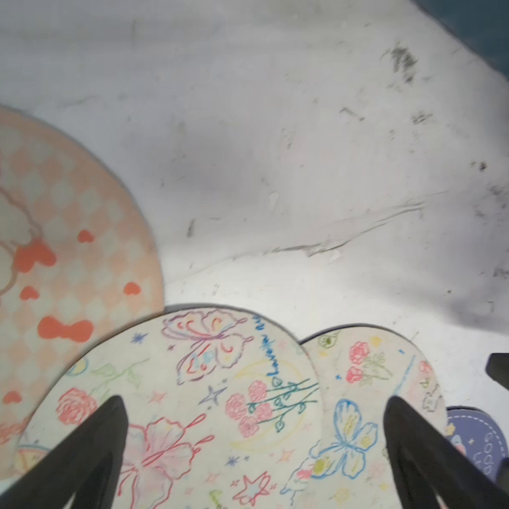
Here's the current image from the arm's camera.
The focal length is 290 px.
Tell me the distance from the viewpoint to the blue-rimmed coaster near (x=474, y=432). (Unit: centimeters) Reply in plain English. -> That's 25.1 centimeters.
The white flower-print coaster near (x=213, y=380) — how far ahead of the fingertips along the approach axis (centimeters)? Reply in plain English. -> Approx. 6.1 centimeters.
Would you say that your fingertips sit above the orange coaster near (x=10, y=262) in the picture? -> Nope.
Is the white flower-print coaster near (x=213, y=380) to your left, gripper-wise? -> yep
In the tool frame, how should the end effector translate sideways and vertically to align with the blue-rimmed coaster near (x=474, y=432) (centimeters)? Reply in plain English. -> The sideways and vertical offset from the gripper's axis to the blue-rimmed coaster near (x=474, y=432) is 18.7 centimeters to the right and 15.8 centimeters down.
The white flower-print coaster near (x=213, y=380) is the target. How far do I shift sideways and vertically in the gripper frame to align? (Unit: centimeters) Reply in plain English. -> It's 2.9 centimeters to the left and 5.8 centimeters down.
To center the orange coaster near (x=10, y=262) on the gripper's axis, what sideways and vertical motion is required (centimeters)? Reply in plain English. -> To line the gripper up with the orange coaster near (x=10, y=262) in its own frame, it should move 12.2 centimeters to the left and 2.1 centimeters up.
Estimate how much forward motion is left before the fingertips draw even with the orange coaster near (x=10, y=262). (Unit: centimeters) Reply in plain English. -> The orange coaster near (x=10, y=262): 5.9 centimeters.
